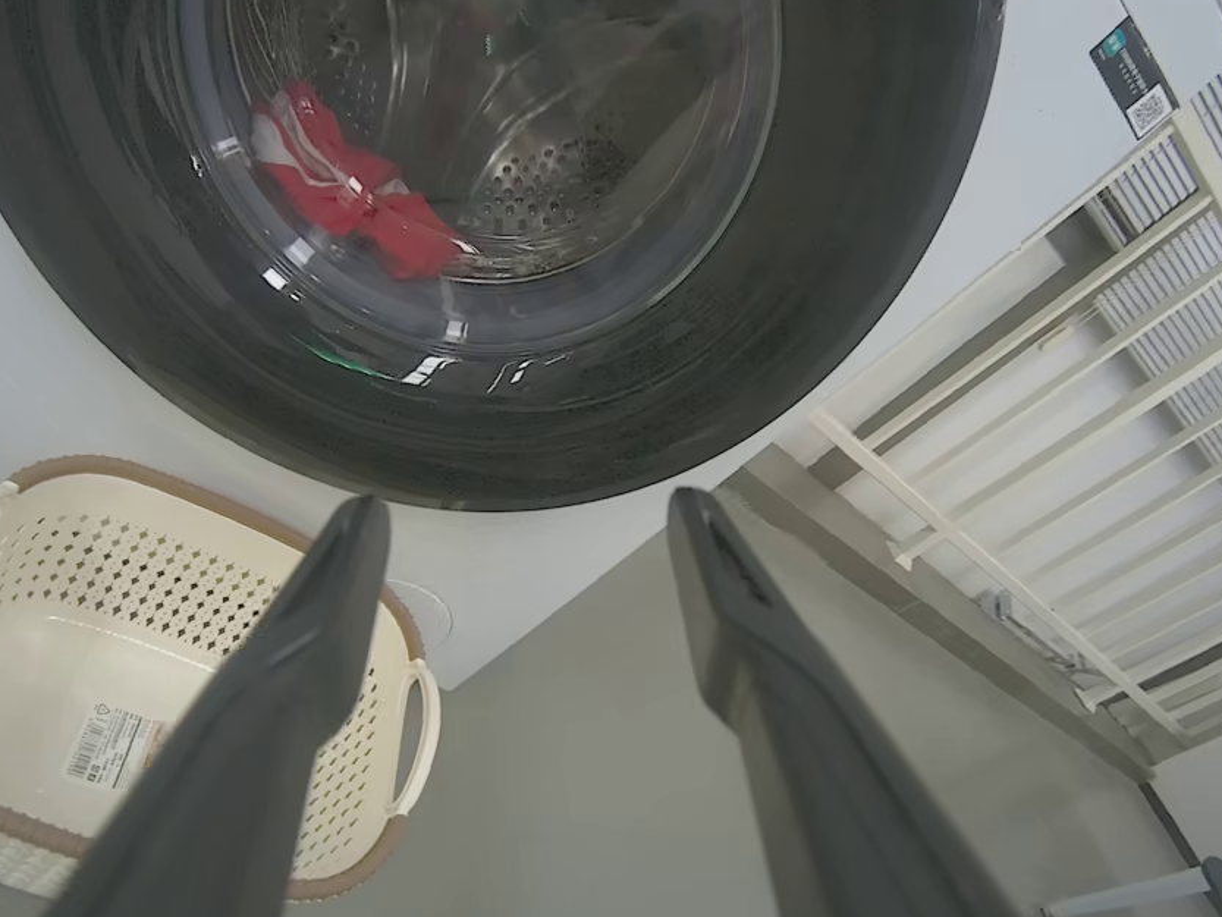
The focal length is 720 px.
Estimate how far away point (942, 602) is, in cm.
188.5
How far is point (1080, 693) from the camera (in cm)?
217.2
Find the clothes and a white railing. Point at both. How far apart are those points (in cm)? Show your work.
Clothes: at (345, 191), depth ≈ 45.2 cm
White railing: at (1080, 435), depth ≈ 166.3 cm
Difference across the image ≈ 137.3 cm
Depth difference = 166.3 − 45.2 = 121.1 cm
Straight-line distance = √(difference across the image² + depth difference²) = √(137.3² + 121.1²) = 183.1 cm
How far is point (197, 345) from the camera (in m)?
0.40
